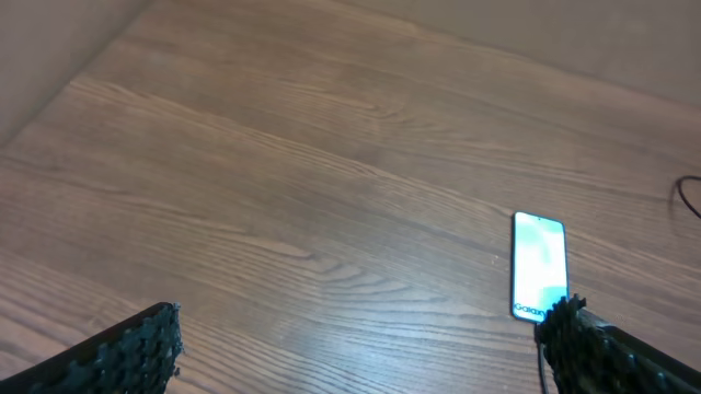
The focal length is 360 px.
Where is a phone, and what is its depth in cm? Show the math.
Location: (539, 279)
Endpoints: (513, 266), (567, 267)
Apparent size = sqrt((567 - 513)^2 + (267 - 266)^2) = 54 px
Physical size: about 7.8 cm
Distance from the camera = focal length * physical size / apparent size = 360 * 7.8 / 54 = 52.0 cm
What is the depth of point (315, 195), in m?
0.51
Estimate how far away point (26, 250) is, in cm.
43.0
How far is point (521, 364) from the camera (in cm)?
42.9
